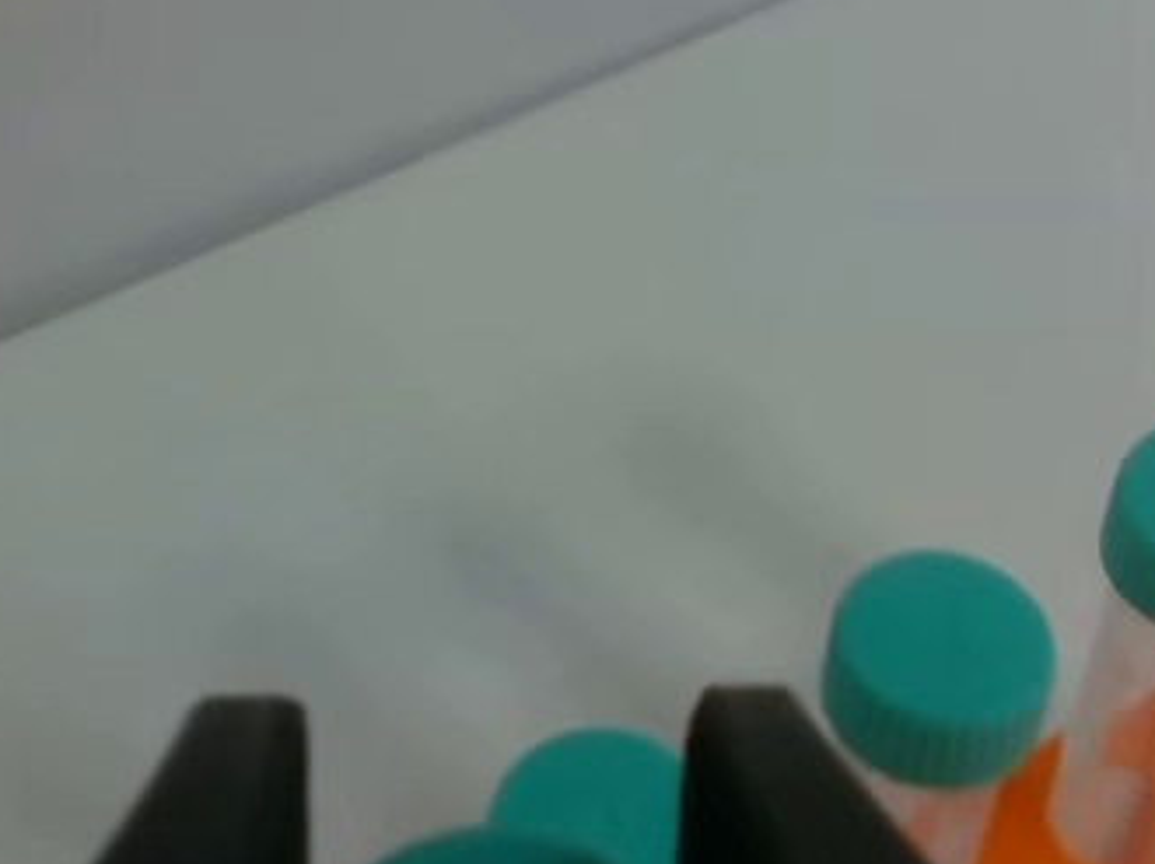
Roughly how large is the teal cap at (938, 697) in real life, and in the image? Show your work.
Actual size: about 2.5 cm
Edges: (938, 554), (938, 785)
Size in the image = 785 - 554 = 231 px
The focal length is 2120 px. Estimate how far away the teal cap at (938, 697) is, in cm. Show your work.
Distance from the camera = focal length * actual size / size in the image = 2120 * 2.5 / 231 = 22.9 cm
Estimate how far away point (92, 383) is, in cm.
42.9
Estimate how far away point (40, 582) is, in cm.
39.2
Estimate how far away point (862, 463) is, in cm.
41.1
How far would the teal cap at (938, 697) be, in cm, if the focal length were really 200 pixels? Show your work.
Distance from the camera = focal length * actual size / size in the image = 200 * 2.5 / 231 = 2.2 cm
